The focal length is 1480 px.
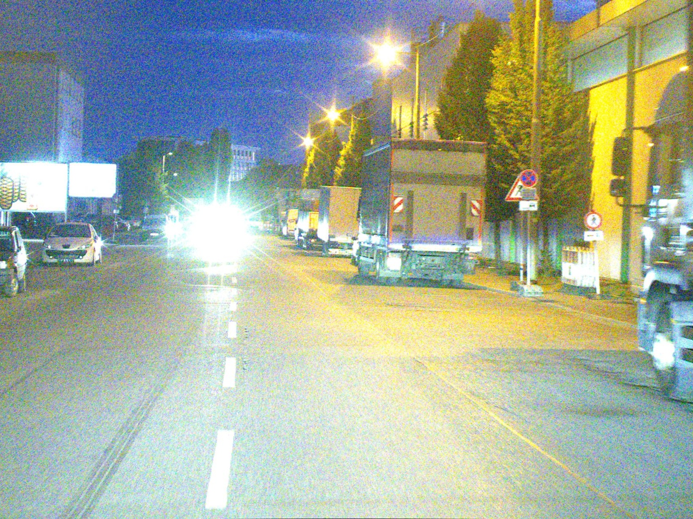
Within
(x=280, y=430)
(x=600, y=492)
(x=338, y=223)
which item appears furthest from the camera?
(x=338, y=223)

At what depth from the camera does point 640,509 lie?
27.2 feet

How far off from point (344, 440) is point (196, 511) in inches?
105

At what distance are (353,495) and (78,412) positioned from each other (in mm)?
4058

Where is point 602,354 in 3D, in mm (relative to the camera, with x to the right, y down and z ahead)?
(3100, 1141, 18008)

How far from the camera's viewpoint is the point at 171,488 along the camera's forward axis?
341 inches

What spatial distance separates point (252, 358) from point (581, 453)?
6.95 m

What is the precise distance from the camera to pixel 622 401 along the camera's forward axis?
43.2 feet

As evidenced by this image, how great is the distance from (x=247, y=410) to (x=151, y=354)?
16.3 feet

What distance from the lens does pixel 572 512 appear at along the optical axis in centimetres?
811

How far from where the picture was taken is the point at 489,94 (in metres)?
52.0

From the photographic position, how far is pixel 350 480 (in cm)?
898

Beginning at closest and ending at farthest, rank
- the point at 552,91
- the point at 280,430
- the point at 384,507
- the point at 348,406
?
1. the point at 384,507
2. the point at 280,430
3. the point at 348,406
4. the point at 552,91

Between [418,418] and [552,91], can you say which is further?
[552,91]

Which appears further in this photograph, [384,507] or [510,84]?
[510,84]

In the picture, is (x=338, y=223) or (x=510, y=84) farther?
(x=338, y=223)

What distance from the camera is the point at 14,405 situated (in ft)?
40.7

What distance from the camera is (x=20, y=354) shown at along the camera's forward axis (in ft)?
55.4

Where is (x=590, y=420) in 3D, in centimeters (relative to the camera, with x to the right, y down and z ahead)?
(195, 128, 1184)

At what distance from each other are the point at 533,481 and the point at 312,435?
2264mm

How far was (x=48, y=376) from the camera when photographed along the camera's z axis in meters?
14.7

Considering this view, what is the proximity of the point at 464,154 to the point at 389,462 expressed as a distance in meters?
30.0

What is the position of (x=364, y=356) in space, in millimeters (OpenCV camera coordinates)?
(211, 1115, 17230)
